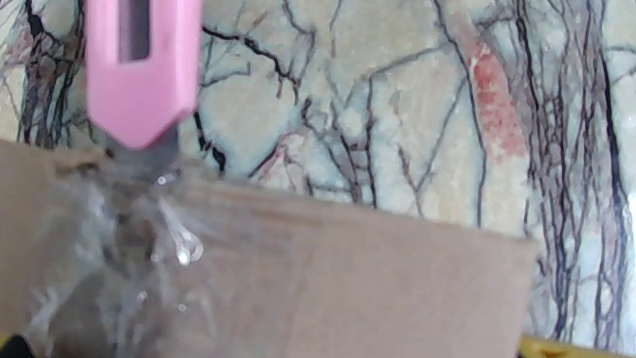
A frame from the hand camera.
<question>Am I supposed to move up or down in my camera frame to point at the knife located at (140, 30)?</question>
<answer>up</answer>
